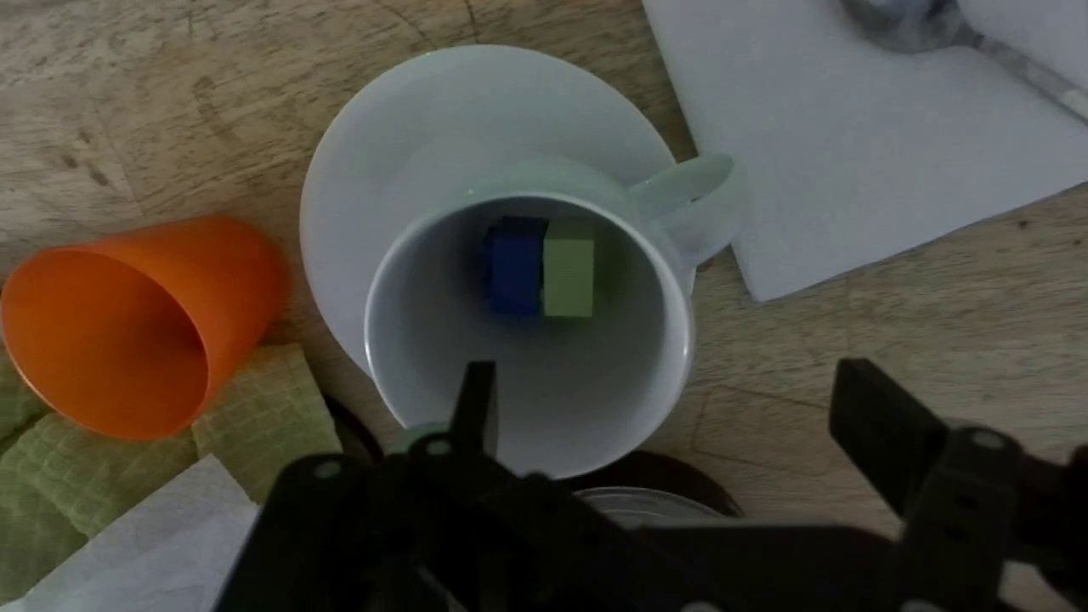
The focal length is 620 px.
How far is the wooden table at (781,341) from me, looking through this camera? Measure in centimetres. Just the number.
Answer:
29.3
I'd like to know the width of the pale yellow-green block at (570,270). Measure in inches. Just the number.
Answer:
0.8
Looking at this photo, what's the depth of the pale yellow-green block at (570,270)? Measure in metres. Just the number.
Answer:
0.237
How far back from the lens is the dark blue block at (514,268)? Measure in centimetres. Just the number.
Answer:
23.9
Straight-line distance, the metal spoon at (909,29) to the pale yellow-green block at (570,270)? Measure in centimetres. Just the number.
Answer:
14.9
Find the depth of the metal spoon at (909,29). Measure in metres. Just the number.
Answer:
0.224
